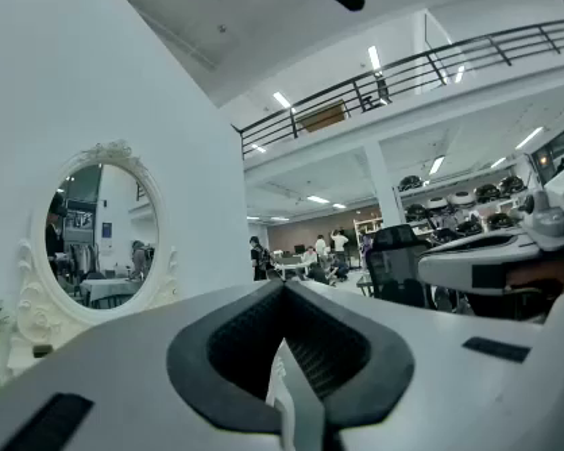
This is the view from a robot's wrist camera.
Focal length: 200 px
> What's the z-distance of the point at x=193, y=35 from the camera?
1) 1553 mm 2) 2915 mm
2)
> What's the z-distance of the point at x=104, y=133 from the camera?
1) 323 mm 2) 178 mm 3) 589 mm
3)
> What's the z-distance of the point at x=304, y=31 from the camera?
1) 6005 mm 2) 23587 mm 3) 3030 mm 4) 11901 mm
3)
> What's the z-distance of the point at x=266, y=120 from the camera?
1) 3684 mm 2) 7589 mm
1)
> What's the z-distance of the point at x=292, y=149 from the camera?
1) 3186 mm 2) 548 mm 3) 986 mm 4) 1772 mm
1)
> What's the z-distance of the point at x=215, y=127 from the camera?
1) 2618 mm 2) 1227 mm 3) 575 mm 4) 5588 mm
2)
